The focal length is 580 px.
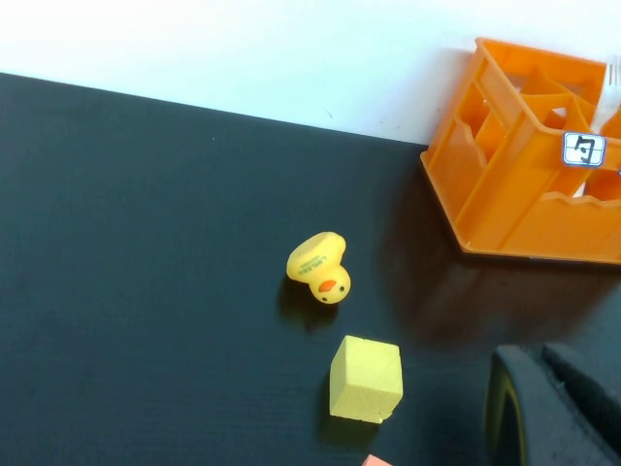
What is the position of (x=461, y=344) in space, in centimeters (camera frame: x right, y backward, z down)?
(11.8, -45.1, 7.9)

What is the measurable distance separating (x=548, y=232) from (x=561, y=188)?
0.051 meters

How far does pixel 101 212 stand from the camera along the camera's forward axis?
1.493 ft

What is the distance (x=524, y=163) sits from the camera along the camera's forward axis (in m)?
0.455

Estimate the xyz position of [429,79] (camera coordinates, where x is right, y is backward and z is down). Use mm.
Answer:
(124, -600, -165)

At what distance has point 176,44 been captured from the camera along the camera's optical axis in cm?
54.8

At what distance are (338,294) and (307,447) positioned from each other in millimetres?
114

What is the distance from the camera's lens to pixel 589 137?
17.05 inches

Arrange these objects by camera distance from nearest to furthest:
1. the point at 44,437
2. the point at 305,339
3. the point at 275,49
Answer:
the point at 44,437 → the point at 305,339 → the point at 275,49

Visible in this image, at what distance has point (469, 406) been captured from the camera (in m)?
0.409

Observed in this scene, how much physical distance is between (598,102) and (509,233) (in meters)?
0.158

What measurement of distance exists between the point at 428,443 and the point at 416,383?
0.144 ft

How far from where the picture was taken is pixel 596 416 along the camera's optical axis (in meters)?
0.089

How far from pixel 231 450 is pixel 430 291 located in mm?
219

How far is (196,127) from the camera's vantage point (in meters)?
0.570

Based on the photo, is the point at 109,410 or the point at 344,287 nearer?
the point at 109,410

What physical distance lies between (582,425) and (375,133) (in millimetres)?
580

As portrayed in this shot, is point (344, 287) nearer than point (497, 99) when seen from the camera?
Yes

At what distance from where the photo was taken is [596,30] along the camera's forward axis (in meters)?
0.578

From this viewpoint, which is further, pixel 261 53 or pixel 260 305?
pixel 261 53

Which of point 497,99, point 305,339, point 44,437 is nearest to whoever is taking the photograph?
point 44,437

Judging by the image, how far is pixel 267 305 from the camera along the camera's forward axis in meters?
0.429

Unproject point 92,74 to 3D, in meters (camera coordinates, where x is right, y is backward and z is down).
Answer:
(-0.204, -0.563, -0.159)
